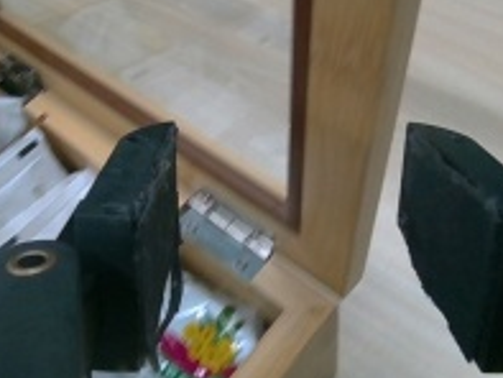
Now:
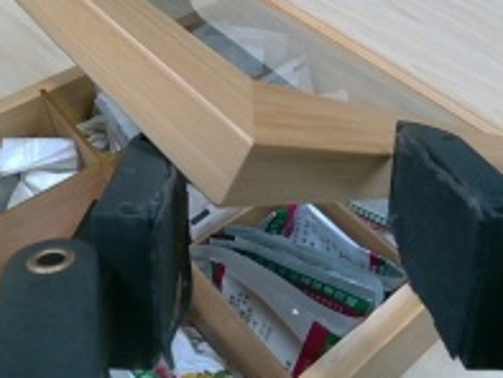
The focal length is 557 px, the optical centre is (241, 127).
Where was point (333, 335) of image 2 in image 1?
out of view
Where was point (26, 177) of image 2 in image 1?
out of view
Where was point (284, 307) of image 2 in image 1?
out of view
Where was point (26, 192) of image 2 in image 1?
out of view
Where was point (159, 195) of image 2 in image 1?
on the gripper
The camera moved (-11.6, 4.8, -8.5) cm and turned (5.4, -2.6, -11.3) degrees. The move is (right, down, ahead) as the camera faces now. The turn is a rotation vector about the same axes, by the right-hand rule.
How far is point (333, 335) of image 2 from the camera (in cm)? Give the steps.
Match in image 1: out of view, so can't triangulate
Depth by eye ≈ 21.2 cm
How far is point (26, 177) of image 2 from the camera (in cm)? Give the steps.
Match in image 1: out of view, so can't triangulate
Depth by eye ≈ 29.4 cm
